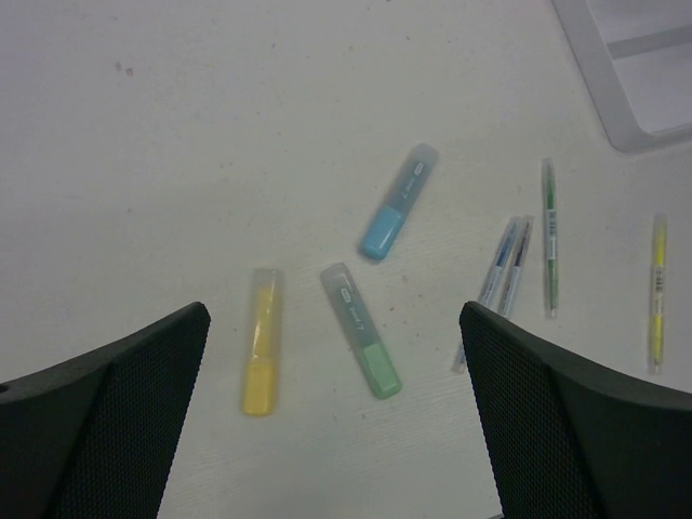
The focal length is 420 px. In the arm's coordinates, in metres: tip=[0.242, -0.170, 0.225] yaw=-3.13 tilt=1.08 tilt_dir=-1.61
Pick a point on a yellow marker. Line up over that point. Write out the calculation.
Yellow marker: pixel (265, 334)
Going straight down, the gripper lands at: (316, 351)
Offset right in the image ~ -0.042 m
Offset up in the image ~ 0.012 m
Image right, in the arm's axes = (cos(yaw), sin(yaw)) = (cos(-3.13), sin(-3.13)) = (-1.000, -0.012)
Image up, in the arm's axes = (-sin(yaw), cos(yaw)) = (0.012, -1.000)
Move = offset right * image right + offset up * image up = -0.042 * (-1.000, -0.012) + 0.012 * (0.012, -1.000) = (0.042, -0.011) m
Target = tip + move = (0.242, -0.170) + (0.042, -0.011) = (0.284, -0.181) m
Length of the move = sqrt(0.042**2 + (-0.011)**2) = 0.043 m
Already lined up (within 0.02 m)? 0.043 >= 0.02, so no
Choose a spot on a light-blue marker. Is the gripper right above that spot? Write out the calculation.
Light-blue marker: pixel (378, 240)
Going straight down, the gripper lands at: (316, 351)
Offset right in the image ~ 0.050 m
Offset up in the image ~ 0.091 m
Image right, in the arm's axes = (cos(yaw), sin(yaw)) = (cos(-3.13), sin(-3.13)) = (-1.000, -0.012)
Image up, in the arm's axes = (-sin(yaw), cos(yaw)) = (0.012, -1.000)
Move = offset right * image right + offset up * image up = 0.050 * (-1.000, -0.012) + 0.091 * (0.012, -1.000) = (-0.049, -0.092) m
Target = tip + move = (0.242, -0.170) + (-0.049, -0.092) = (0.193, -0.262) m
Length of the move = sqrt((-0.049)**2 + (-0.092)**2) = 0.104 m
Lined up (within 0.02 m)? 0.104 >= 0.02, so no
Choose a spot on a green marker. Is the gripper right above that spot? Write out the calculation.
Green marker: pixel (344, 296)
Going straight down, the gripper lands at: (316, 351)
Offset right in the image ~ 0.023 m
Offset up in the image ~ 0.045 m
Image right, in the arm's axes = (cos(yaw), sin(yaw)) = (cos(-3.13), sin(-3.13)) = (-1.000, -0.012)
Image up, in the arm's axes = (-sin(yaw), cos(yaw)) = (0.012, -1.000)
Move = offset right * image right + offset up * image up = 0.023 * (-1.000, -0.012) + 0.045 * (0.012, -1.000) = (-0.022, -0.045) m
Target = tip + move = (0.242, -0.170) + (-0.022, -0.045) = (0.220, -0.215) m
Length of the move = sqrt((-0.022)**2 + (-0.045)**2) = 0.050 m
Lined up (within 0.02 m)? 0.050 >= 0.02, so no
